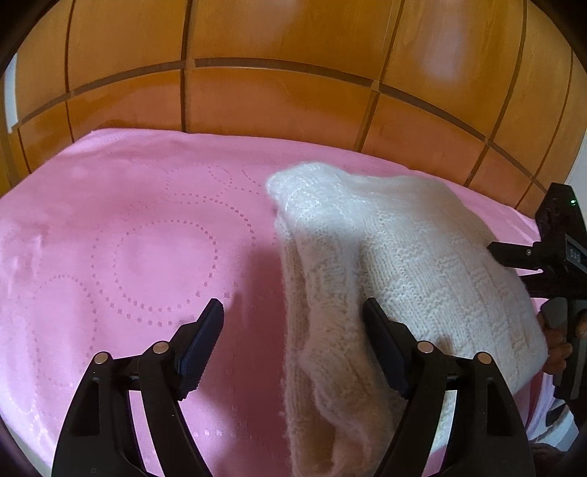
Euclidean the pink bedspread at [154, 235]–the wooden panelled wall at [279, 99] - 354 mm
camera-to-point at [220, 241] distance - 196 mm
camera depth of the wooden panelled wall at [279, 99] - 380 mm
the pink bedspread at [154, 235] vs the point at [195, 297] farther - the pink bedspread at [154, 235]
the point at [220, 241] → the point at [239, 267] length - 34 mm
